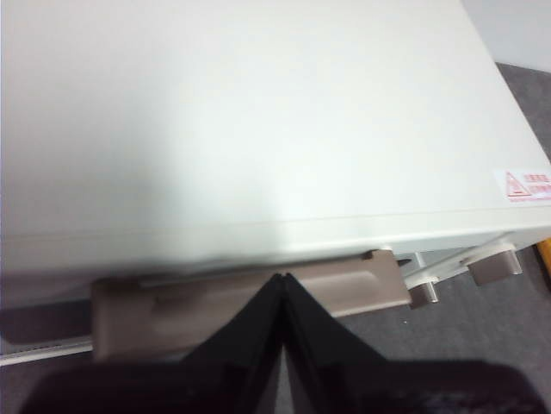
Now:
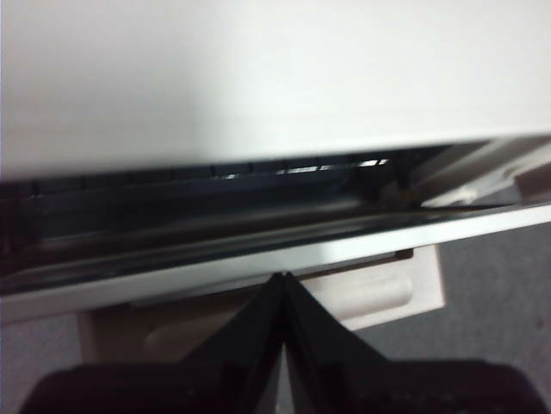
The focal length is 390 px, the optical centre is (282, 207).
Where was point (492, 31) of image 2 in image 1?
[428, 159]
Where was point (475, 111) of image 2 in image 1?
[419, 220]
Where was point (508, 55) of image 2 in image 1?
[441, 177]
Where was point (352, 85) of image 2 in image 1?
[326, 200]
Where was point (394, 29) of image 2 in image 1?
[356, 157]
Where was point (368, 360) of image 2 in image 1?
on the gripper
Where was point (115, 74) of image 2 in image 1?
[148, 191]
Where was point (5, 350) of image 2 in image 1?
out of view
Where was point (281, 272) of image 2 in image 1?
on the gripper
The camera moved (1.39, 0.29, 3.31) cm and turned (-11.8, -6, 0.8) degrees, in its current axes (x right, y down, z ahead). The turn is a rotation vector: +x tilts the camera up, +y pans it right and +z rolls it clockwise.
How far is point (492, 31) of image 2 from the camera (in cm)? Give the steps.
Match in image 1: (428, 159)
Lens distortion: small
Corrected for the turn = (428, 159) rotated by (11.8, 6, -0.8) degrees = (484, 67)
Parallax in y = 67 - 31 = 36 px
Pixels from centre = 67 - 207 = -140 px
Depth = (focal length × move down - pixels from centre × move ahead) / parallax = (390 × 0.29 - (-140) × 3.31) / 36 = (113.1 - (-463.4)) / 36 = 576.5 / 36 = 16.0 cm
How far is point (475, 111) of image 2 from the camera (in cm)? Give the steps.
Match in image 1: (419, 220)
Lens distortion: small
Corrected for the turn = (419, 220) rotated by (11.8, 6, -0.8) degrees = (469, 135)
Parallax in y = 135 - 111 = 24 px
Pixels from centre = 135 - 207 = -72 px
Depth = (focal length × move down - pixels from centre × move ahead) / parallax = (390 × 0.29 - (-72) × 3.31) / 24 = (113.1 - (-238.32)) / 24 = 351.42 / 24 = 14.6 cm
